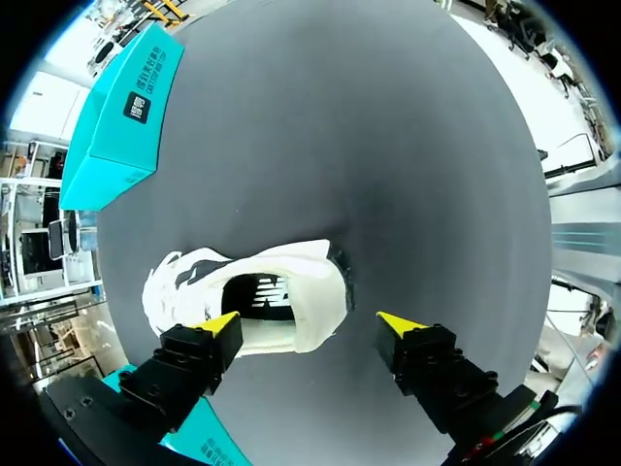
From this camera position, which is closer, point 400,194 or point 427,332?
point 427,332

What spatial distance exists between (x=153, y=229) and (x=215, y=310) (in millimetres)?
231

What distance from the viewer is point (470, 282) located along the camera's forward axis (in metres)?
0.19

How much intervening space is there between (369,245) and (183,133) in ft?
1.05

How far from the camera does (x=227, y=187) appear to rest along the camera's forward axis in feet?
0.79

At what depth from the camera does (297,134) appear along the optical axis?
0.22 meters

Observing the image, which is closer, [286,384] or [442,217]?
[442,217]

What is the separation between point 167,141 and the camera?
261 mm

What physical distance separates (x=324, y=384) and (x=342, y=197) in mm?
242

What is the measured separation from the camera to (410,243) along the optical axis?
0.669 ft

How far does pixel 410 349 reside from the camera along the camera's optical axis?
0.07 meters

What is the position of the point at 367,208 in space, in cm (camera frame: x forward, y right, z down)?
(21.1, 6.2, -3.2)

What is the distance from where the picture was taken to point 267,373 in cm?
23.9

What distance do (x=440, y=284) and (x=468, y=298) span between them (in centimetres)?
5.2

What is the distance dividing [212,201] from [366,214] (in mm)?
190

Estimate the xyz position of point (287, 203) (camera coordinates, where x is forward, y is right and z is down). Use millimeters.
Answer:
(226, -24, -39)

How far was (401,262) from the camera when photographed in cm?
20.6

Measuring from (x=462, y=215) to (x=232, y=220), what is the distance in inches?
10.95

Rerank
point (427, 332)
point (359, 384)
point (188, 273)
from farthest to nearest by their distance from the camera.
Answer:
point (359, 384)
point (188, 273)
point (427, 332)

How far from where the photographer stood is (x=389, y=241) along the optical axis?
0.21 meters

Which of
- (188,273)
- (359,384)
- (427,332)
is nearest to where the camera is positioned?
(427,332)

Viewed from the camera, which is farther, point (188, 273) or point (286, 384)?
point (286, 384)

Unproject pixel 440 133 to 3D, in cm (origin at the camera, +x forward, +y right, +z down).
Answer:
(19.2, 16.2, -12.9)
